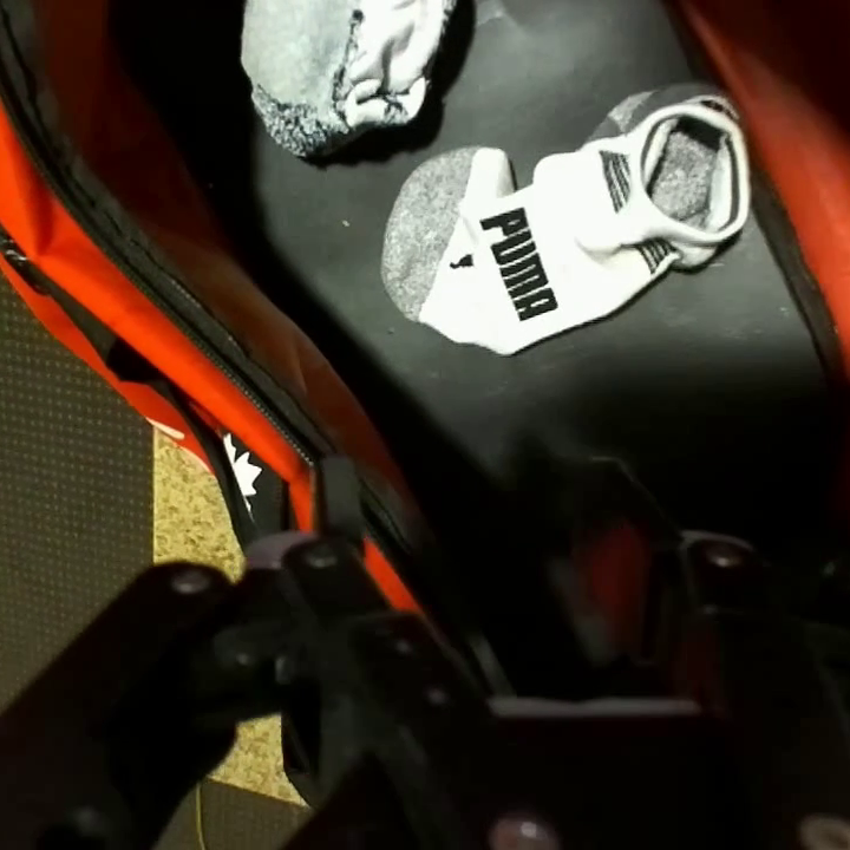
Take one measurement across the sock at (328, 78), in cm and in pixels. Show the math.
True span ≈ 7.4 cm
Edges: (250, 78), (425, 78)
Span in the image = 425 - 250 = 175 px
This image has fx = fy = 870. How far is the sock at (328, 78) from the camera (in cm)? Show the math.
Depth = focal length · true span / span in the image = 870 · 7.4 / 175 = 36.8 cm
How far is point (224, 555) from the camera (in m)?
0.528
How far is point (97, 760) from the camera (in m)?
0.088
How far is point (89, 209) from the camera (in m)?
0.266
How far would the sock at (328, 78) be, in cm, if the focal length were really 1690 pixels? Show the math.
Depth = focal length · true span / span in the image = 1690 · 7.4 / 175 = 71.5 cm
